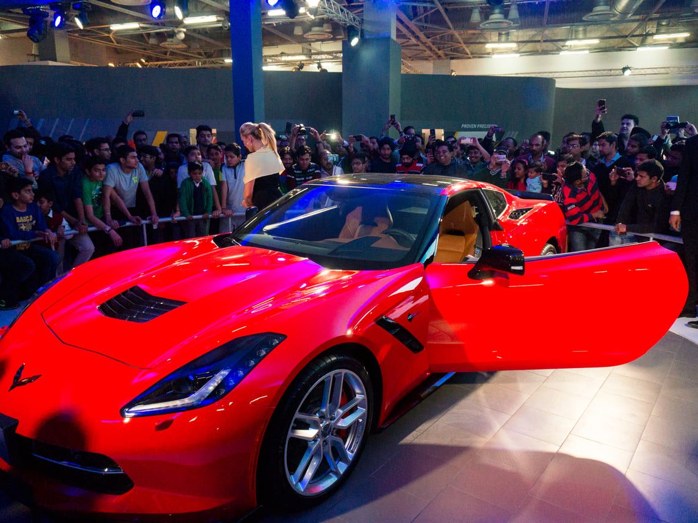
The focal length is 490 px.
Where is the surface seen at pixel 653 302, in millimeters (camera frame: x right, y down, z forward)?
(1758, 236, 2878)

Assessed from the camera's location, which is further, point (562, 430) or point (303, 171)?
point (303, 171)

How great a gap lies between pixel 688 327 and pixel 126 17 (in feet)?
65.6

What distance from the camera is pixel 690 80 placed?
24.4 meters

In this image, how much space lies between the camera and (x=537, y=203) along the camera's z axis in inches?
191

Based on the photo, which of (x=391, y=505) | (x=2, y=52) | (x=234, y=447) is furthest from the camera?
(x=2, y=52)

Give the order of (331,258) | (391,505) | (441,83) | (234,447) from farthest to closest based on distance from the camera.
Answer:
(441,83)
(331,258)
(391,505)
(234,447)

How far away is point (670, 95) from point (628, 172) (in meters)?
19.9

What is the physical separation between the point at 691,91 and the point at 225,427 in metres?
26.2

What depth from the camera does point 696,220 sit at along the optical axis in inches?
180

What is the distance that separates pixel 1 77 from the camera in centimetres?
1489

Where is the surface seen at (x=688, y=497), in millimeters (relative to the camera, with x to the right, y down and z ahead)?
(1621, 1130, 2382)

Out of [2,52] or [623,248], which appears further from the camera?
[2,52]

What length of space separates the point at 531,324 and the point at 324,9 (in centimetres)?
1274

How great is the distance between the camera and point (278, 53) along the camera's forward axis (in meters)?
25.7

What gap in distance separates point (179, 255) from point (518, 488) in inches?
89.3

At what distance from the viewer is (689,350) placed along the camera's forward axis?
4.18m

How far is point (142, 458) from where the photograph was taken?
1.69 m

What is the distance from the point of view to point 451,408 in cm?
313

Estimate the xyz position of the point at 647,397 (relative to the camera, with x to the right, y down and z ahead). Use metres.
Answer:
(2.01, 0.92, 3.36)

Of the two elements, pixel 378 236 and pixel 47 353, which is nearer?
pixel 47 353

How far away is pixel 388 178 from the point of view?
3.52 m

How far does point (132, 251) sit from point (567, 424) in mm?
2940
